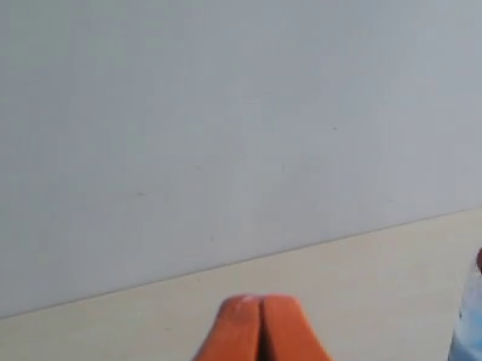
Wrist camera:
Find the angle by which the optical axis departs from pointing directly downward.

59°

